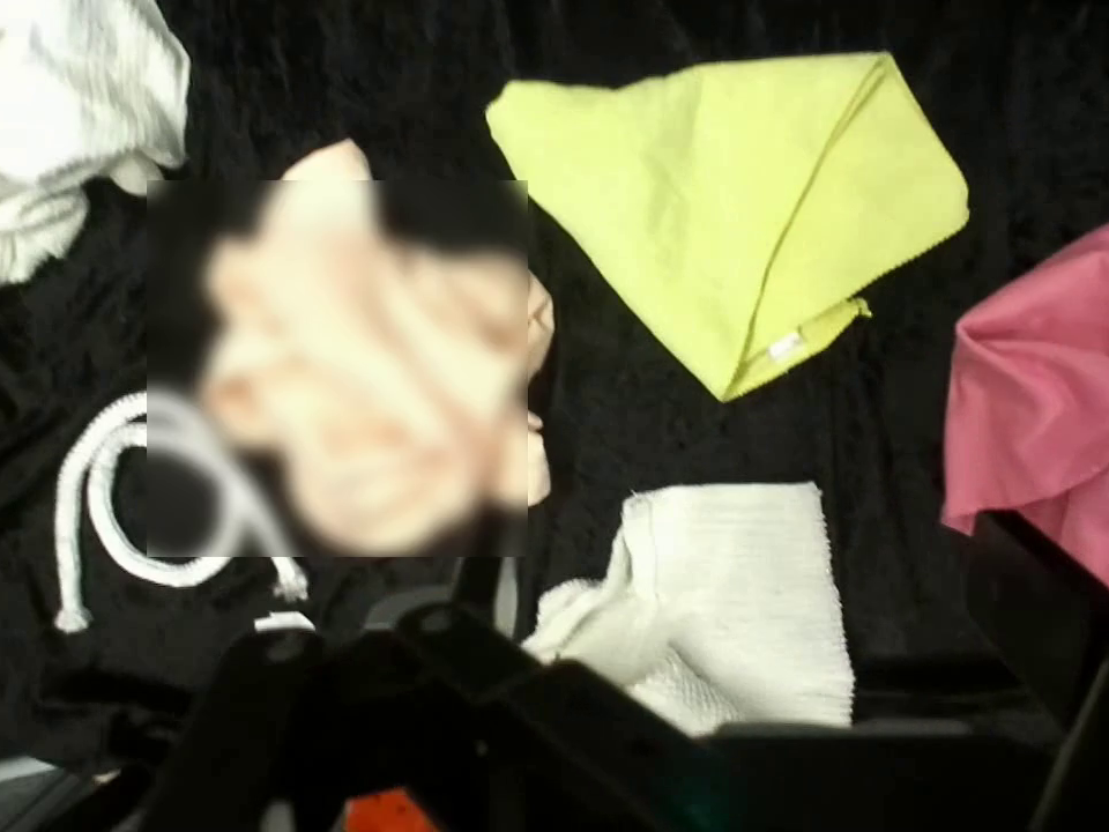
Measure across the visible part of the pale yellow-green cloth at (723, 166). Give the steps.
Physical size ≈ 15.5 cm
Opposite edges: (602, 274), (851, 54)
Size in the image = √((851 - 602)² + (274 - 54)²) = 332 px
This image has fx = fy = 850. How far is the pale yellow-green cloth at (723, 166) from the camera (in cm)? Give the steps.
Distance from the camera = focal length × physical size / size in the image = 850 × 15.5 / 332 = 39.7 cm
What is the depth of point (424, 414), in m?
0.426
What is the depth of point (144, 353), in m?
0.536
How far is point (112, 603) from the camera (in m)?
0.566
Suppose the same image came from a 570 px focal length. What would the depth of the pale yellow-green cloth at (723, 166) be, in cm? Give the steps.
Distance from the camera = focal length × physical size / size in the image = 570 × 15.5 / 332 = 26.6 cm
